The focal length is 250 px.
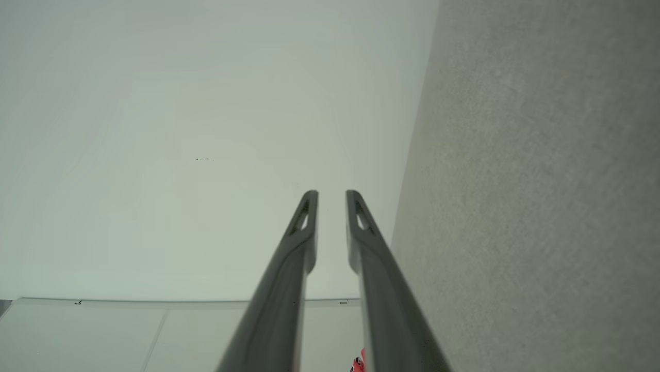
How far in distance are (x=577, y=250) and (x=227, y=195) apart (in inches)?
29.56

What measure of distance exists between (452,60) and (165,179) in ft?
2.463

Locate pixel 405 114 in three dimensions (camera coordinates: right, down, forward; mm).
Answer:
(182, -162, 599)

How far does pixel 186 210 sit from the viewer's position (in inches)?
30.22

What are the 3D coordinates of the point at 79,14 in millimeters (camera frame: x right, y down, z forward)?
(-504, -339, 470)

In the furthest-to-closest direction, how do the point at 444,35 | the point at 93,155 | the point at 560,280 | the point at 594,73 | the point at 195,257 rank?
the point at 195,257
the point at 93,155
the point at 444,35
the point at 560,280
the point at 594,73

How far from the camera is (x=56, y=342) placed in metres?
0.758

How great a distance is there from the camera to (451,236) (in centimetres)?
26.2

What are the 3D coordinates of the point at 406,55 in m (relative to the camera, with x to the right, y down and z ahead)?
(0.163, -0.268, 0.525)

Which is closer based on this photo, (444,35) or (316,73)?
(444,35)

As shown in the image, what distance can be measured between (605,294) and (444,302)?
0.598ft

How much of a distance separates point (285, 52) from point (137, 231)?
0.763m

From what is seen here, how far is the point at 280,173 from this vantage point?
705mm

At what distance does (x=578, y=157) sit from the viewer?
12.9cm

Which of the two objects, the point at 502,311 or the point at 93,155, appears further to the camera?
the point at 93,155

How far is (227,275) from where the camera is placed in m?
0.958

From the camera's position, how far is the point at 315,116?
608mm

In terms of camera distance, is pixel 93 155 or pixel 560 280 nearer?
pixel 560 280

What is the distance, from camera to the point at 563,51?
0.134 m

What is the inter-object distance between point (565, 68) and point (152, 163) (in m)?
0.817

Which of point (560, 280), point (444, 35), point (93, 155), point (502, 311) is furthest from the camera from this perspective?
point (93, 155)

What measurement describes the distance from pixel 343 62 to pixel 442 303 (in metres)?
0.480

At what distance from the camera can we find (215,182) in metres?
0.715
